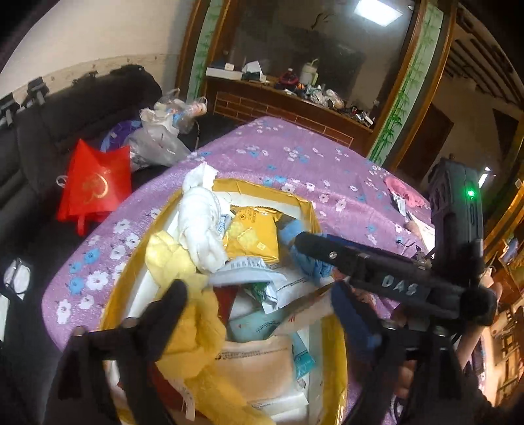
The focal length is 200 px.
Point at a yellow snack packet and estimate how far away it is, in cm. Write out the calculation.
Location: (250, 235)
Edges: (225, 232), (276, 235)
Apparent size = √((276 - 225)² + (235 - 232)²) = 51 px
Real size ≈ 5.3 cm
Depth = focal length · real size / apparent size = 200 · 5.3 / 51 = 20.8 cm
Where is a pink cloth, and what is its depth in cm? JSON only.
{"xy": [413, 199], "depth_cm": 58.4}
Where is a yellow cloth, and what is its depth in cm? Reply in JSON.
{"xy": [197, 340], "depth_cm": 10.9}
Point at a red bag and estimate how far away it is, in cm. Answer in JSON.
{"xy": [99, 177], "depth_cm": 49.8}
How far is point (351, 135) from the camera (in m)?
1.14
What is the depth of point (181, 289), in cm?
9.8
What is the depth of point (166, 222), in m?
0.22
